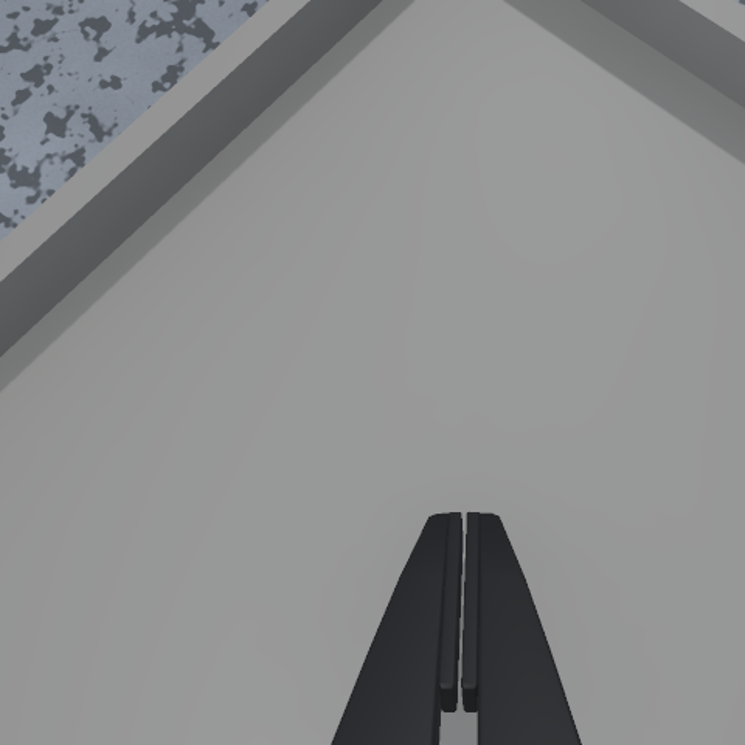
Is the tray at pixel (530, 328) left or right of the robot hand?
Right.

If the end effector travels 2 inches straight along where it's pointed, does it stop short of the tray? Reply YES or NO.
NO.

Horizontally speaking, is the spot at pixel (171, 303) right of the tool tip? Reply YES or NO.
NO.

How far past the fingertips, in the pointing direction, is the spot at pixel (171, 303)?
Approx. 1.7 inches.

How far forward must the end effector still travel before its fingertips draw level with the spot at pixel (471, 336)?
Approx. 1.4 inches.

